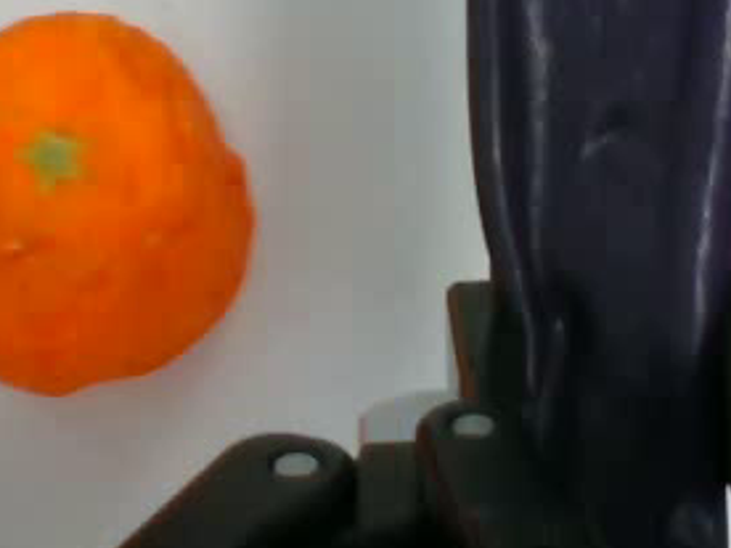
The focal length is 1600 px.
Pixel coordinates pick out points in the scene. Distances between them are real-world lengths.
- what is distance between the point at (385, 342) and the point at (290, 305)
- 0.7 in
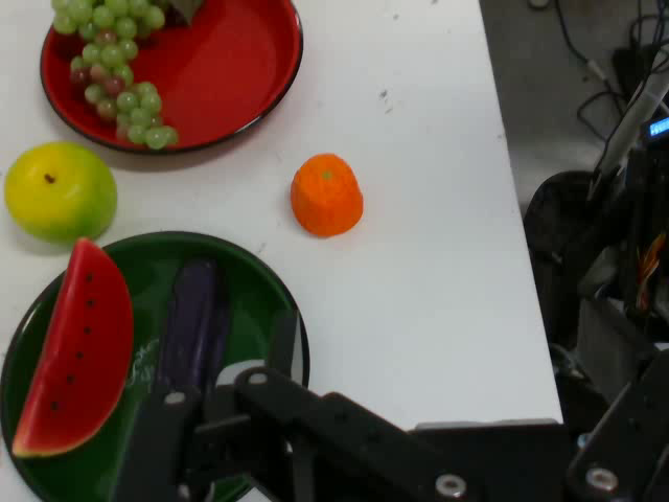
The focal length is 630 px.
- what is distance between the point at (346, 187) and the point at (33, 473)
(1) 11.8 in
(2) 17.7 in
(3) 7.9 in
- (1) 11.8 in
